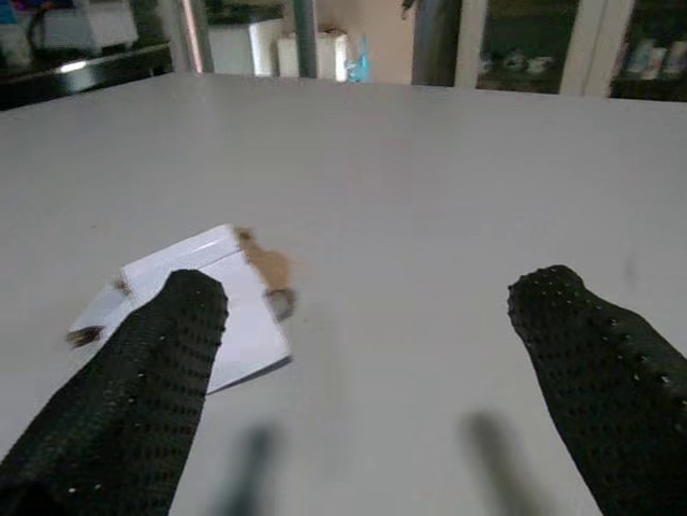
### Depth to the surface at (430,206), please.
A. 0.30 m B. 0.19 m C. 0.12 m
A

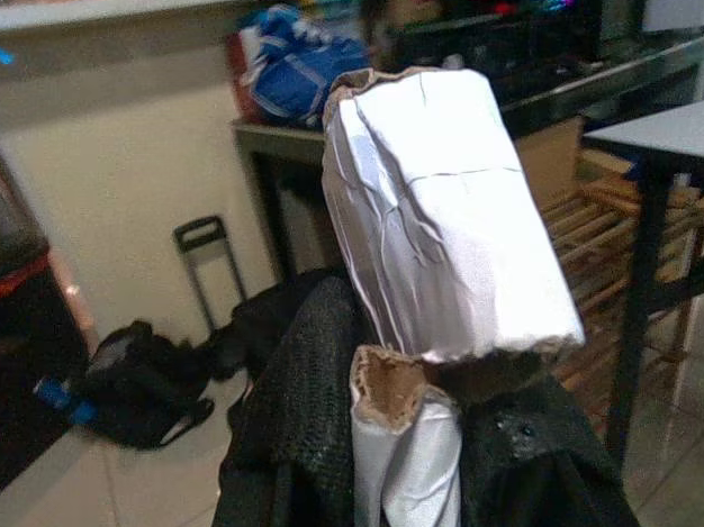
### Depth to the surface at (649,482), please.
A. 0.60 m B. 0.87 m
B

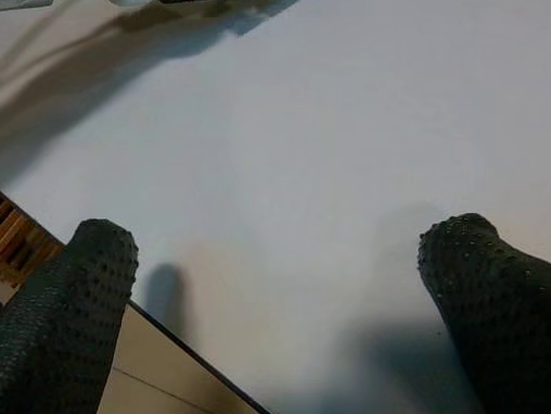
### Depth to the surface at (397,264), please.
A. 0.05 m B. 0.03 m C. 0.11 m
C

